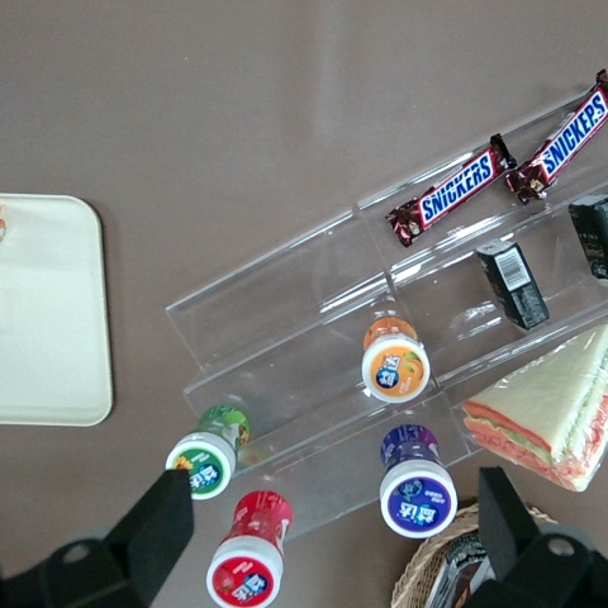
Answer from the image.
Prompt: How far in front of the end effector tip, along its axis, is the sandwich seen at x=549, y=417?
A: 9.7 cm
B: 5.4 cm
C: 17.4 cm
Response: C

Prompt: what sideways move puts the gripper in line with the sandwich seen at x=549, y=417?
A: right by 13.1 cm
B: left by 13.1 cm
Response: A

